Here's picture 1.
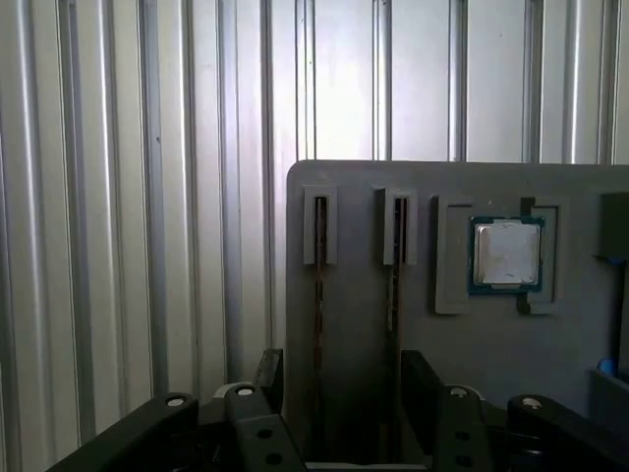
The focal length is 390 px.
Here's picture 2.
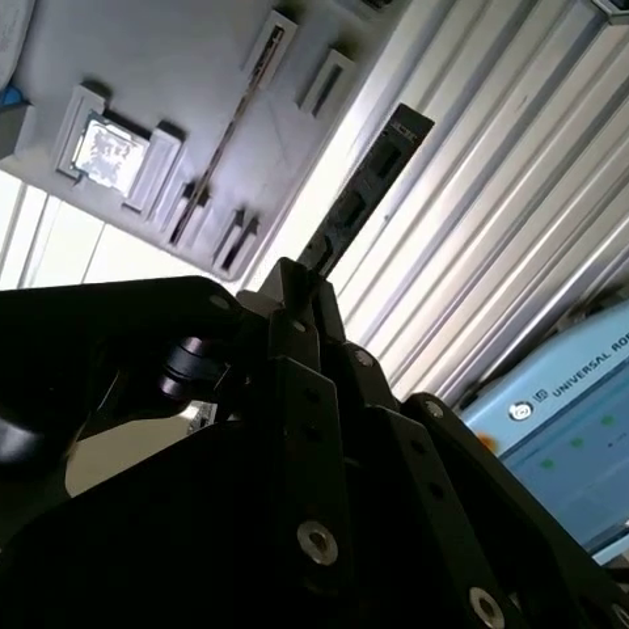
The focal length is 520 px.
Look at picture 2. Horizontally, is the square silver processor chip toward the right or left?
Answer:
left
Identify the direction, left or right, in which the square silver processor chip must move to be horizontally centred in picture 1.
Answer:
left
